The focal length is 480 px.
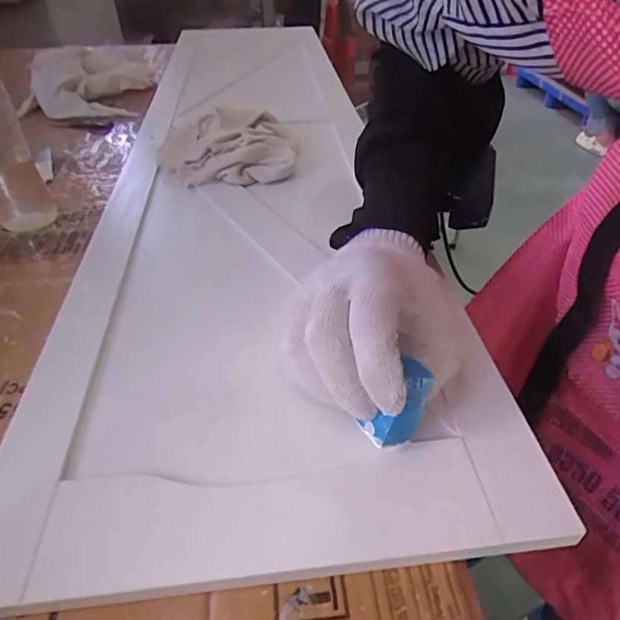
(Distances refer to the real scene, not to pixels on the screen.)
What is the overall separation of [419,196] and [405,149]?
1.50 inches

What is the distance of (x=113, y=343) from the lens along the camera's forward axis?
1.102 ft

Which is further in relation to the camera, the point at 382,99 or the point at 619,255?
the point at 382,99

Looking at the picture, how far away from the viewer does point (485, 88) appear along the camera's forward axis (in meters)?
0.380

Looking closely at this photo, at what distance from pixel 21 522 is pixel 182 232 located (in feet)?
0.909

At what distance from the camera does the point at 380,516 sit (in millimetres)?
238

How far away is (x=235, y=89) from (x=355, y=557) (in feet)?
2.447

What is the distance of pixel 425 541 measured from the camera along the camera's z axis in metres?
0.228

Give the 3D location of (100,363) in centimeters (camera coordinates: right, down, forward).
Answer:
(-13.9, 3.6, 32.0)

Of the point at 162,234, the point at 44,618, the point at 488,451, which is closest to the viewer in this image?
the point at 44,618

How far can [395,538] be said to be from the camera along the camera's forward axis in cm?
23.0

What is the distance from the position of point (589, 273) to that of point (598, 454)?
150 millimetres

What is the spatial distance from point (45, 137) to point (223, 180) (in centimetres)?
33.9

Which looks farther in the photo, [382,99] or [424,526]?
[382,99]

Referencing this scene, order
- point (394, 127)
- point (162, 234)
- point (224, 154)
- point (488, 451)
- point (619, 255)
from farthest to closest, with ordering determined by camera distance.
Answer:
point (224, 154), point (162, 234), point (394, 127), point (619, 255), point (488, 451)

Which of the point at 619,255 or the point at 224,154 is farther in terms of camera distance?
the point at 224,154

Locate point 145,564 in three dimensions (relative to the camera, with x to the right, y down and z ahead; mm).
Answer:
(-77, 120, 226)

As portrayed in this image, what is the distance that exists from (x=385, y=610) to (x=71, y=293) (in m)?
0.310

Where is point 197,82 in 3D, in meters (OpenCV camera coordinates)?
(-0.184, -0.373, 0.785)

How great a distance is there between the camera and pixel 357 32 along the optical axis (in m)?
2.267

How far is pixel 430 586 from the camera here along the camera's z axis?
22.2cm

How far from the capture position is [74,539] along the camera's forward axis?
232mm

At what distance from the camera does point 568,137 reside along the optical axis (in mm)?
2238
